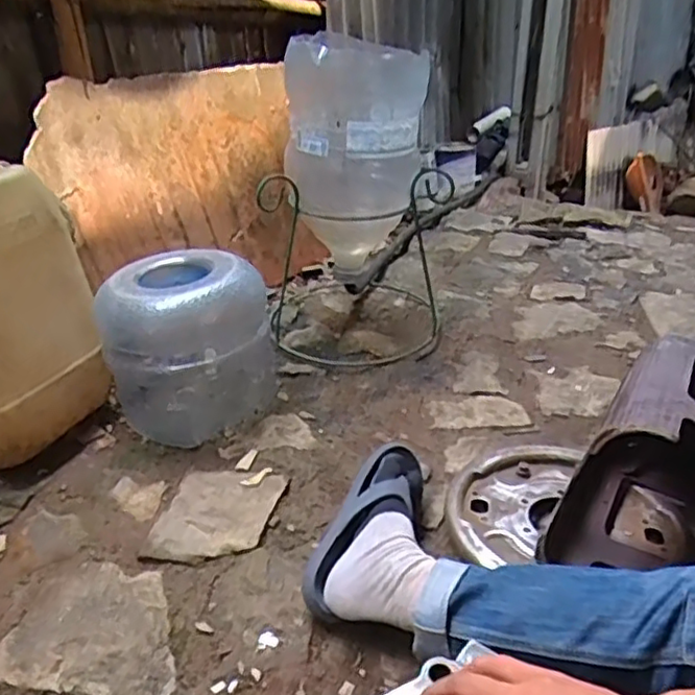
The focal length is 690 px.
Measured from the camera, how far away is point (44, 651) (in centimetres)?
74.4

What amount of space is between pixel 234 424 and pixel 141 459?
0.491 ft

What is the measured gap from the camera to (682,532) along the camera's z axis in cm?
88.8

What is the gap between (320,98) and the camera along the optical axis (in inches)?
42.91

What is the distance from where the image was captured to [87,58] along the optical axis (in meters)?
1.16

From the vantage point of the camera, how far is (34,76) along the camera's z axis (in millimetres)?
1166

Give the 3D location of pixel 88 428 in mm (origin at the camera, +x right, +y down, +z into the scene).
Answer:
(-416, 130, 1100)

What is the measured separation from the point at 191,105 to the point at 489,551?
1032 mm

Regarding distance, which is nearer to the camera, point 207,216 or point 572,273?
point 207,216

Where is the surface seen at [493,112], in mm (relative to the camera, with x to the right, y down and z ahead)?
(486, -786, 2291)

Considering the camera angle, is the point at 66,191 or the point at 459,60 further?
the point at 459,60

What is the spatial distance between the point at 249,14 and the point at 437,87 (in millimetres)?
732

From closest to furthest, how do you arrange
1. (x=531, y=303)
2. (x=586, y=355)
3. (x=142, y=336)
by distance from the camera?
(x=142, y=336), (x=586, y=355), (x=531, y=303)

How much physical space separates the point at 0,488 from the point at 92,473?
123 mm

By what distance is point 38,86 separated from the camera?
1162 millimetres

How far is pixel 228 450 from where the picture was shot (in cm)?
106.3

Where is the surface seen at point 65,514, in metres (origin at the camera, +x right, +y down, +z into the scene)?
(-0.390, 0.231, 0.946)

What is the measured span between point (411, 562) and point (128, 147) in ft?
3.02

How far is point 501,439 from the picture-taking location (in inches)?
43.45

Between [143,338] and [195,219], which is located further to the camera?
[195,219]

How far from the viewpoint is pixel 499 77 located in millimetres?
2218

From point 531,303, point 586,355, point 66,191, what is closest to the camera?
point 66,191

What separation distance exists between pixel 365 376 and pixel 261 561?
0.46 metres
